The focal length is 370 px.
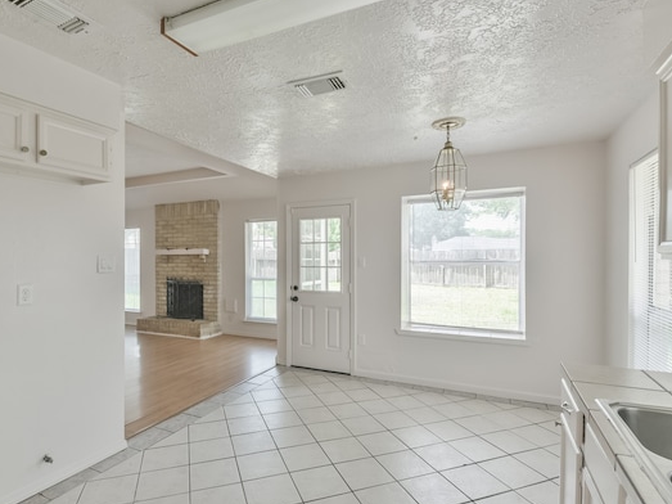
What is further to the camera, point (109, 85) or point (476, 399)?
point (476, 399)

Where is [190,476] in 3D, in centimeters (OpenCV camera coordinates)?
(-91, 140, 221)

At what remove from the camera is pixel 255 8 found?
148 centimetres

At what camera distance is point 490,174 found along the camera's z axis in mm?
3801

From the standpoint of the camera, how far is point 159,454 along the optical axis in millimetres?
2453

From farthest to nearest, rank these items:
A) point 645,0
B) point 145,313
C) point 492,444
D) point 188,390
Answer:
1. point 145,313
2. point 188,390
3. point 492,444
4. point 645,0

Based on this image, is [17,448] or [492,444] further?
[492,444]

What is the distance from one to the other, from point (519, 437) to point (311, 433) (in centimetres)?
160

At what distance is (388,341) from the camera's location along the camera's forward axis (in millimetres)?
4173

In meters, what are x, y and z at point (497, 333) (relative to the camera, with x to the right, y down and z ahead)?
(1.62, 0.83, 3.85)

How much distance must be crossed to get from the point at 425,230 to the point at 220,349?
3564mm

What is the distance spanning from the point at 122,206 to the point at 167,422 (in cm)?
181

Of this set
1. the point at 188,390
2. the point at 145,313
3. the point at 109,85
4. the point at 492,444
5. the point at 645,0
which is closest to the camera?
the point at 645,0

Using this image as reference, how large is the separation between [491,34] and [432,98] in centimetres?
69

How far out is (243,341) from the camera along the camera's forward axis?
6.16 metres

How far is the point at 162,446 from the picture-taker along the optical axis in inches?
101

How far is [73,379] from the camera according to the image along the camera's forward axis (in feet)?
7.03

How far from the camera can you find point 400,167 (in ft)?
13.6

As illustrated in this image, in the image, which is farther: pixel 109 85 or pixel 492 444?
pixel 492 444

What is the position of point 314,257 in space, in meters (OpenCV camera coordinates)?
(-0.29, 0.08, 4.59)

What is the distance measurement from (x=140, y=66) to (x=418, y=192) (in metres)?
2.88

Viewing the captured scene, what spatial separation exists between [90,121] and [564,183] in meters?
3.83

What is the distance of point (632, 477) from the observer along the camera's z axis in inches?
36.8
